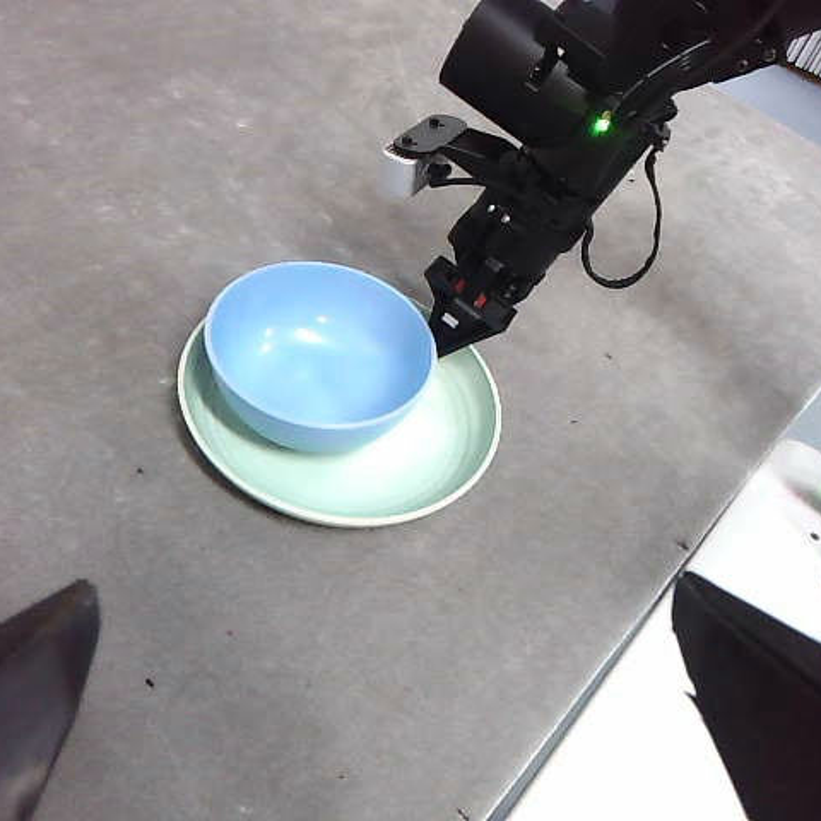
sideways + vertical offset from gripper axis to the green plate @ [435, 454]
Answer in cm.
2.8 to the right, then 12.5 down
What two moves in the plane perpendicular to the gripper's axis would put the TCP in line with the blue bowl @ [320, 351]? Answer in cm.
4.6 to the left, then 7.1 down
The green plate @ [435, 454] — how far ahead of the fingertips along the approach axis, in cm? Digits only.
34.2
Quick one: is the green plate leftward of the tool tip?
Nope.
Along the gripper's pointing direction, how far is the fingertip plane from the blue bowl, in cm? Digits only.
38.8
